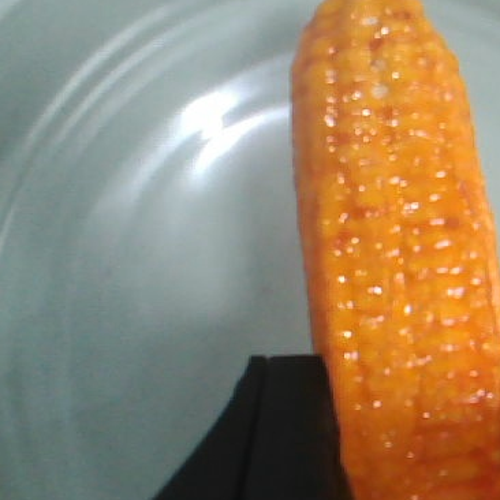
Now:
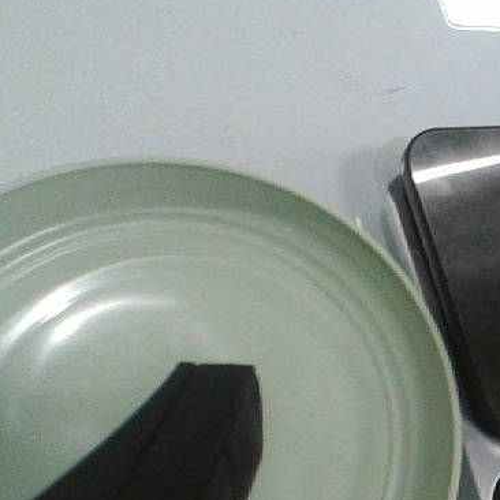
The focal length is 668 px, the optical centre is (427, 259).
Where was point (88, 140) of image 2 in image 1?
out of view
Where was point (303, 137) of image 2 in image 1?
out of view
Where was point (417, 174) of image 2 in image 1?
out of view
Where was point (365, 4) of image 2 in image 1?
out of view
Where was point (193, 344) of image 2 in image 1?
hidden
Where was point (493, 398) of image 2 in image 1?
out of view
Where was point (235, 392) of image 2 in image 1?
on the gripper
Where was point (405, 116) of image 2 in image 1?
out of view
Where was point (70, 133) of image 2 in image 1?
out of view
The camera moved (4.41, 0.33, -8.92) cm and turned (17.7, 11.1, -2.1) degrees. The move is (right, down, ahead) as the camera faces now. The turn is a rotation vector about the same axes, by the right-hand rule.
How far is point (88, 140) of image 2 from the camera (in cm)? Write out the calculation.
In image 1: out of view, so can't triangulate
Depth by eye ≈ 27.9 cm
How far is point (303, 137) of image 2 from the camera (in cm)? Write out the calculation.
In image 1: out of view, so can't triangulate
Depth by eye ≈ 31.5 cm
